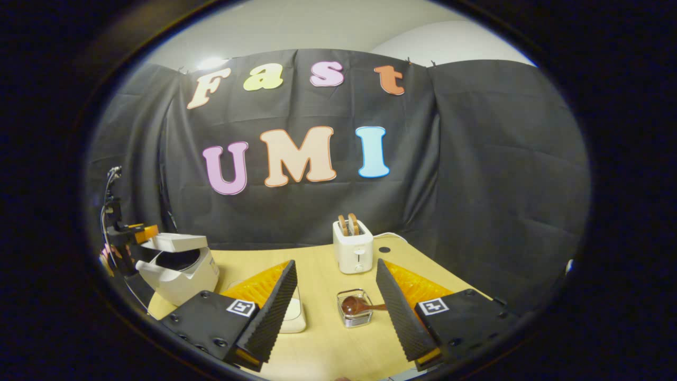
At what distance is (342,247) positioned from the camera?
1.699 ft

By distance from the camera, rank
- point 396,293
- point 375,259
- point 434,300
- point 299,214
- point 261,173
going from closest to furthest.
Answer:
1. point 434,300
2. point 396,293
3. point 375,259
4. point 261,173
5. point 299,214

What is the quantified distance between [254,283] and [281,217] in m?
0.75

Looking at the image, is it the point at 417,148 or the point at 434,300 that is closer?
the point at 434,300

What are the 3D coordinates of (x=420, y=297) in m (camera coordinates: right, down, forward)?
(0.050, 0.072, 0.077)

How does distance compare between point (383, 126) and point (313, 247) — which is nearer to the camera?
point (313, 247)

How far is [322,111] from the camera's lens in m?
0.76

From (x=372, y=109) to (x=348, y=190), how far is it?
53.0 centimetres

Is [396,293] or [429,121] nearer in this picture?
[396,293]

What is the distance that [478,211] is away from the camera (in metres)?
0.69

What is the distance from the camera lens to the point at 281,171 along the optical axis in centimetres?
75.5

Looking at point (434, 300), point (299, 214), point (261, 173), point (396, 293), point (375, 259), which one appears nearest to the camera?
point (434, 300)

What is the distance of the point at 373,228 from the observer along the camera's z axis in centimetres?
86.0

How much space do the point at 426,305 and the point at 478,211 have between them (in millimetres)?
949

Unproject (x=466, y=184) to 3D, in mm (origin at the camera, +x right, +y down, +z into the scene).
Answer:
(726, -66, 756)

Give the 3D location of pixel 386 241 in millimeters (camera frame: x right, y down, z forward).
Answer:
(230, 256, 765)

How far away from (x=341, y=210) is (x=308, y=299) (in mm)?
522

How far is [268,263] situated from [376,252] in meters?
0.46

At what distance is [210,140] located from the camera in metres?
0.62

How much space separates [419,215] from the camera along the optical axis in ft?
2.98

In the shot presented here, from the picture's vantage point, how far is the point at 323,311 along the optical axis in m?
0.36

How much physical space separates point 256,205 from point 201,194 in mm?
332

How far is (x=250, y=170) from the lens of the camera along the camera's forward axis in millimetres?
717
